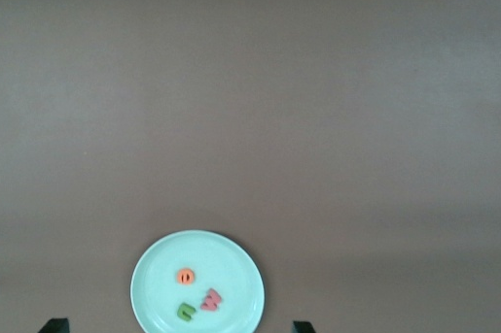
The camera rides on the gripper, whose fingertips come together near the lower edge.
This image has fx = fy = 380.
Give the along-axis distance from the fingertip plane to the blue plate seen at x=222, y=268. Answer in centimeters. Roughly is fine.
39 centimeters
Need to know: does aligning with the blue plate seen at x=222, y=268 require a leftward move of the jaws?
no
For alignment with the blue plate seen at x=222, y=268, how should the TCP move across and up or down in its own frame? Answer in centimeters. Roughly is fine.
right by 3 centimeters and down by 10 centimeters
